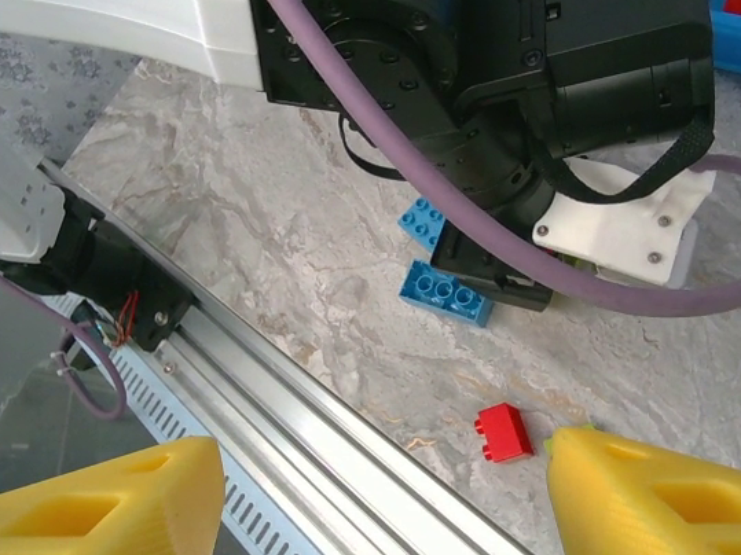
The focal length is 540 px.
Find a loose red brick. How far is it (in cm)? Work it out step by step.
Position in the image: (503, 433)
Edge pixels: (494, 407), (511, 459)
Apparent size = sqrt((511 - 494)^2 + (459 - 407)^2) = 55 px
True size: about 3.1 cm
Depth = focal length * true size / apparent size = 540 * 3.1 / 55 = 30.4 cm
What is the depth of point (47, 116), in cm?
73.1
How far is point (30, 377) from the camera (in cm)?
58.2
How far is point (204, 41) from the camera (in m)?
0.17
